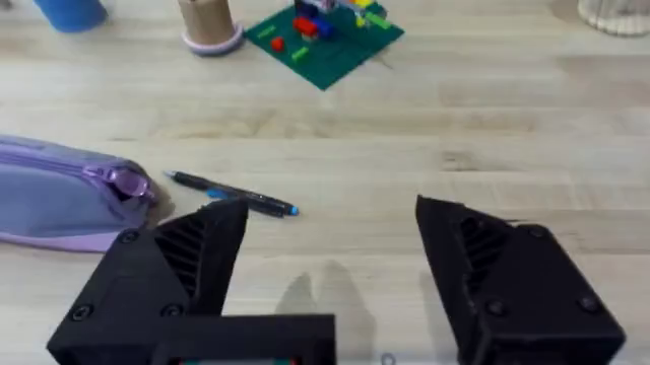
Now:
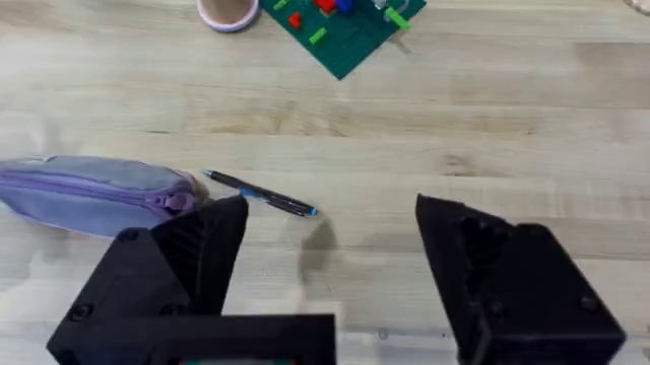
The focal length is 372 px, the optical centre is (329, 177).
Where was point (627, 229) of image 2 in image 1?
out of view
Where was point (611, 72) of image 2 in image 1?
[598, 78]
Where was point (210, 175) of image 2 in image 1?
[174, 177]
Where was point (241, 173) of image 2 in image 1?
[211, 175]
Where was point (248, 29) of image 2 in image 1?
[230, 54]
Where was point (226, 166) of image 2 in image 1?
[196, 169]
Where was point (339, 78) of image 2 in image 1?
[322, 89]
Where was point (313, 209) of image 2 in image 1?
[293, 208]
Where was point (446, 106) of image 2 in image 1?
[436, 109]
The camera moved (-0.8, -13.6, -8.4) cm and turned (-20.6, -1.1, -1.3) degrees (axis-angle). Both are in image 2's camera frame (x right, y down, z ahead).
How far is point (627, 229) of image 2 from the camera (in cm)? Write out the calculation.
In image 1: out of view, so can't triangulate
Depth by eye ≈ 42.4 cm
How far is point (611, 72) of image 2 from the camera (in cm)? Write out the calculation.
In image 1: (598, 78)
Lens distortion: small
With the camera's turn undone = (598, 78) rotated by (20.6, 1.1, 1.3) degrees = (665, -83)
Shift in y = -83 − 72 = -155 px
Pixels from centre = -83 − 177 = -260 px
Depth = (focal length × move down − pixels from centre × move ahead) ÷ shift = (372 × (-13.6) − (-260) × (-8.4)) ÷ (-155) = (-5059.2 − 2184) ÷ (-155) = -7243.2 ÷ (-155) = 46.7 cm
